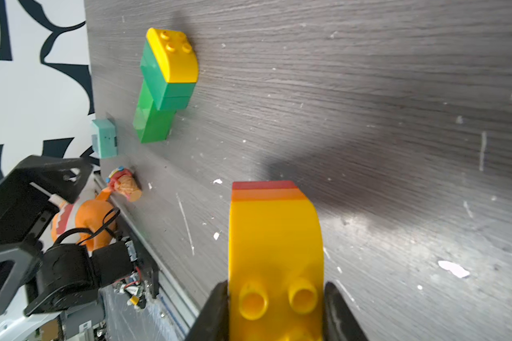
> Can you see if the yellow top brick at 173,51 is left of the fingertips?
Yep
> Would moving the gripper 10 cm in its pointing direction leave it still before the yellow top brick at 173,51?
Yep
